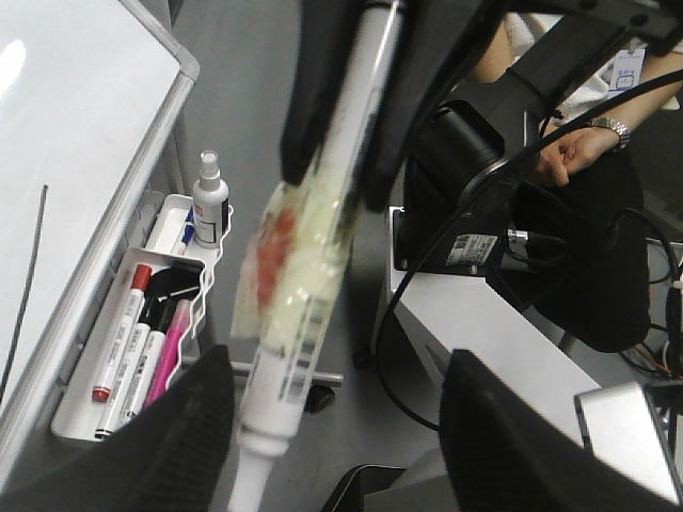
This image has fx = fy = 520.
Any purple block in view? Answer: No.
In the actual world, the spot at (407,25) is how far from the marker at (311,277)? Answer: Approximately 6.1cm.
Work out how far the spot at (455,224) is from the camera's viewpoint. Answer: Approximately 47.9cm.
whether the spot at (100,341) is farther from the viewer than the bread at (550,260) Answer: I can't spot any bread.
